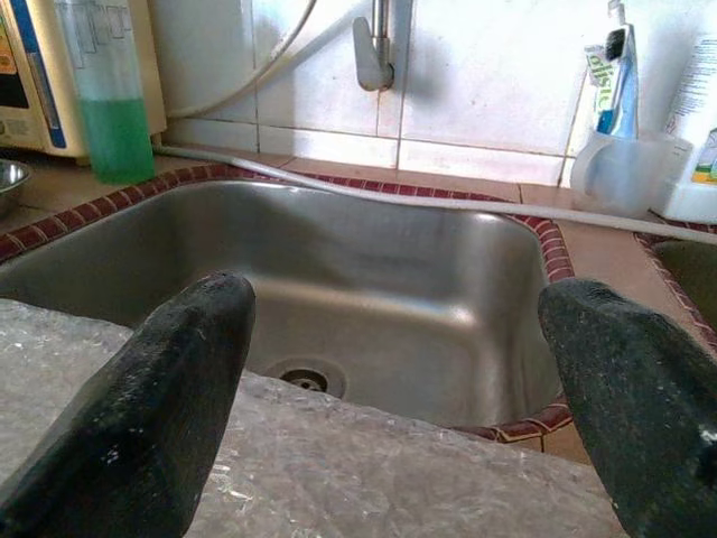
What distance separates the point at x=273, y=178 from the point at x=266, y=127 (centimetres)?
10.2
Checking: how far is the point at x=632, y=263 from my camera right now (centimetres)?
35.6
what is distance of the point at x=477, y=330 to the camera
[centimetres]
49.8
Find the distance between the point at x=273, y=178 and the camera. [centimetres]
53.3
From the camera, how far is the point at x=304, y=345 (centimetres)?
50.8
